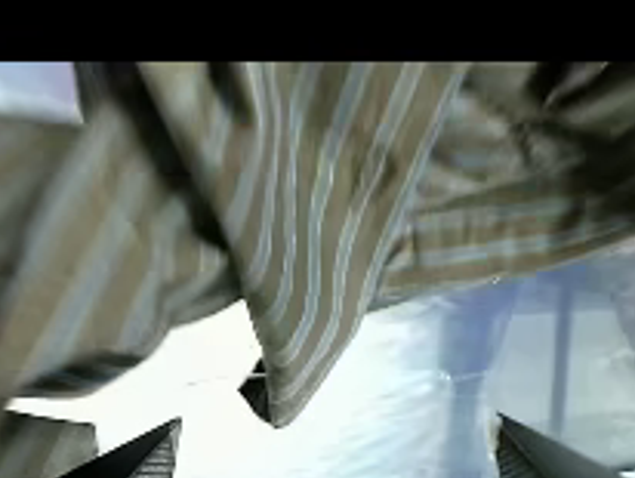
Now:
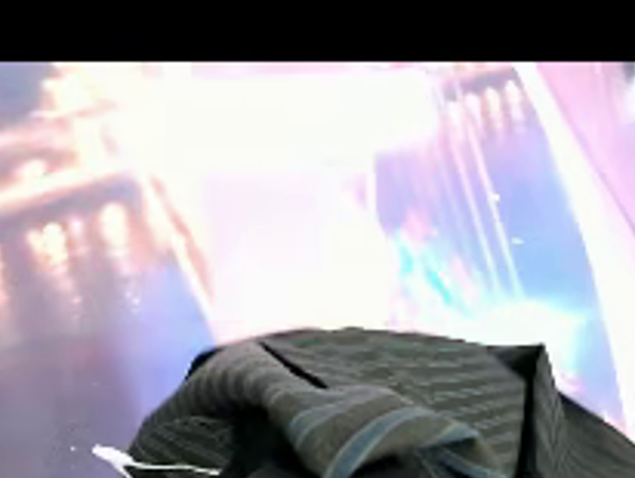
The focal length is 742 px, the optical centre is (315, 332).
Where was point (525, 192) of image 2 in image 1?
out of view
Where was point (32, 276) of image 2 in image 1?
out of view
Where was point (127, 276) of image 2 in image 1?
out of view
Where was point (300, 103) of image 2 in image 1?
out of view
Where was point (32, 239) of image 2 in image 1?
out of view
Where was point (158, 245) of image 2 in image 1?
out of view
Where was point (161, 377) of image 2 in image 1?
out of view
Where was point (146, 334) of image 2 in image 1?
out of view
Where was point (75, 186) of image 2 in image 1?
out of view
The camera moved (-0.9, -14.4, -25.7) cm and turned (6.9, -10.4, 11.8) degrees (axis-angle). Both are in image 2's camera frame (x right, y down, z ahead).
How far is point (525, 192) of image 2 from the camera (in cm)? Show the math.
In image 1: out of view, so can't triangulate
Depth by eye: about 56.1 cm
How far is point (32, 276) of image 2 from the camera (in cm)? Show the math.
In image 1: out of view, so can't triangulate
Depth by eye: about 45.0 cm
